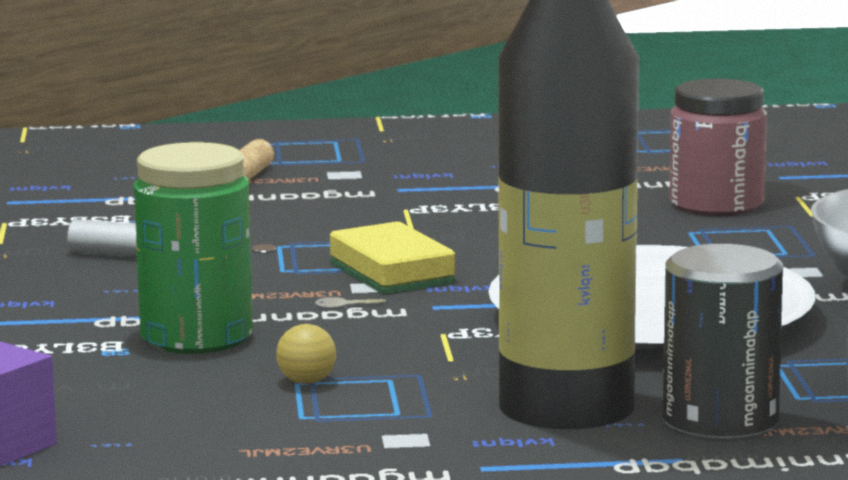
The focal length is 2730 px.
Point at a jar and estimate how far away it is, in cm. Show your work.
Position in the image: (717, 147)
Edges: (716, 216), (719, 79)
Size in pixels = √((719 - 716)² + (216 - 79)²) = 137 px
Physical size ≈ 11.4 cm
Distance from the camera = focal length × physical size / size in pixels = 2730 × 11.4 / 137 = 227.2 cm
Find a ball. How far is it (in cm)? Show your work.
Position in the image: (306, 354)
Edges: (276, 354), (335, 354)
Size in pixels = 335 - 276 = 59 px
Physical size ≈ 3.9 cm
Distance from the camera = focal length × physical size / size in pixels = 2730 × 3.9 / 59 = 180.5 cm
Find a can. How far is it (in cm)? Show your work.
Position in the image: (722, 342)
Edges: (721, 441), (724, 244)
Size in pixels = √((724 - 721)² + (441 - 244)²) = 197 px
Physical size ≈ 12.6 cm
Distance from the camera = focal length × physical size / size in pixels = 2730 × 12.6 / 197 = 174.6 cm
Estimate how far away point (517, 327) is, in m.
1.735
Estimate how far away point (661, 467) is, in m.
1.673
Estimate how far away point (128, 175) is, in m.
2.350
